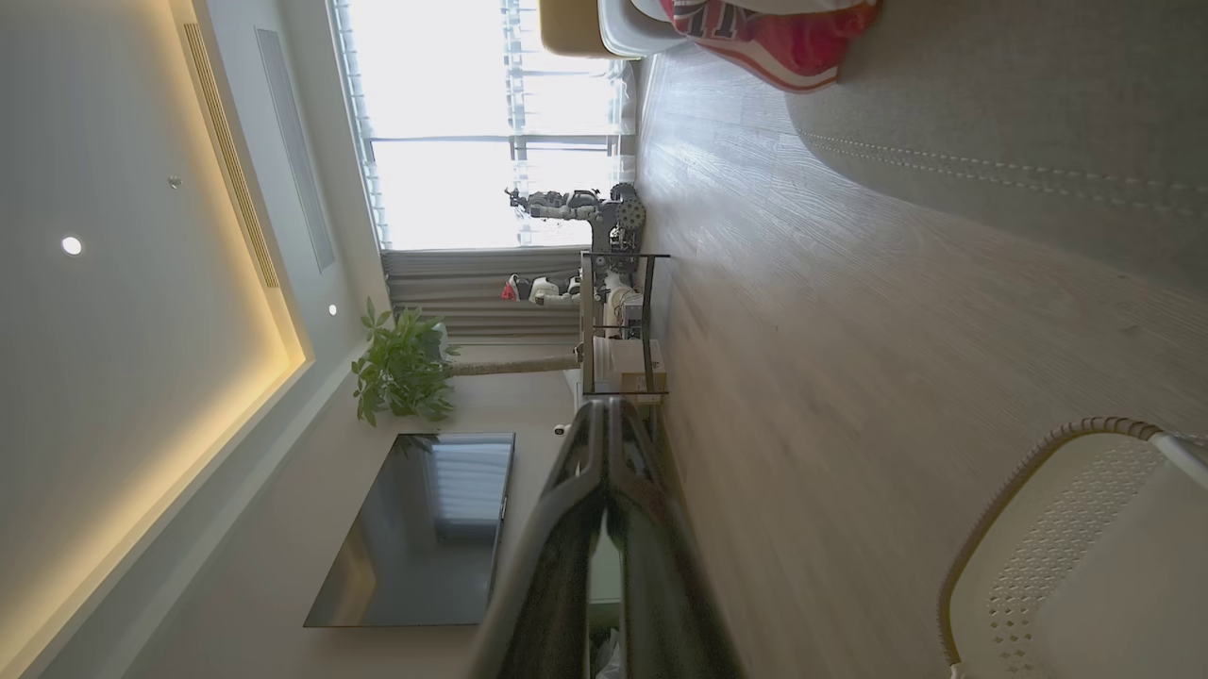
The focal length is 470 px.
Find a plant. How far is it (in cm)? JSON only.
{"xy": [401, 369], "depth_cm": 374.3}
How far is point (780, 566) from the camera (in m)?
1.161
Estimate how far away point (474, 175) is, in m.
3.859
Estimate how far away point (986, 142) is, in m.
0.190
